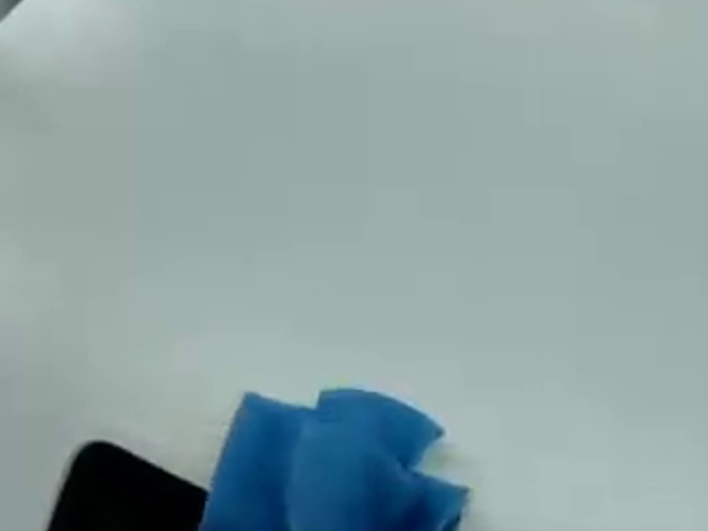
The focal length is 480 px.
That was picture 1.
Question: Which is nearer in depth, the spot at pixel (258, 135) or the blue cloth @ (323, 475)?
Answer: The blue cloth @ (323, 475).

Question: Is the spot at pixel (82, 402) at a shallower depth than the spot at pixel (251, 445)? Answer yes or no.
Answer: No.

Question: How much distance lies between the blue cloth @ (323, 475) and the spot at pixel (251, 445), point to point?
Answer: About 0.029 meters.

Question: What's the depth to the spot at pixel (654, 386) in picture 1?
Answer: About 0.131 meters.

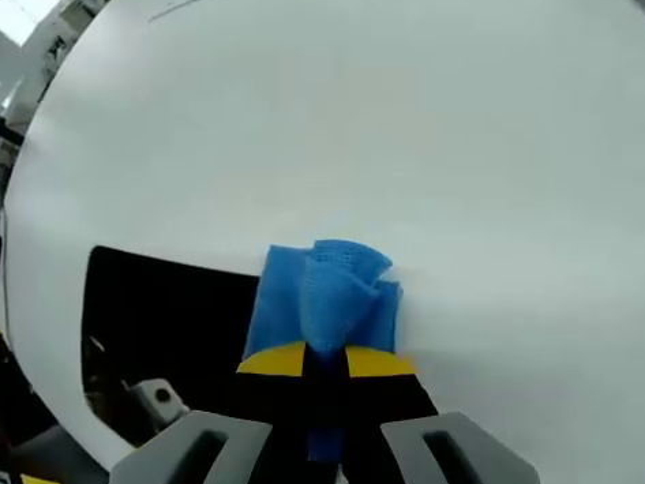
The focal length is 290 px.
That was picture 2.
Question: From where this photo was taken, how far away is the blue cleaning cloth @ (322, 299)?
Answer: About 0.108 meters.

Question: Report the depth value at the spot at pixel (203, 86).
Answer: About 0.200 meters.

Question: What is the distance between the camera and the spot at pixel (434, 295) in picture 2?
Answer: About 0.135 meters.

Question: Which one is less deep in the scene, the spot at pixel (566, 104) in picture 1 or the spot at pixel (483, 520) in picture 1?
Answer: The spot at pixel (483, 520) in picture 1.

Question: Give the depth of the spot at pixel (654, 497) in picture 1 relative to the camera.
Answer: About 0.114 meters.

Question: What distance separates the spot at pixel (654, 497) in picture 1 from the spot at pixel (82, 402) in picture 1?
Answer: About 0.210 meters.

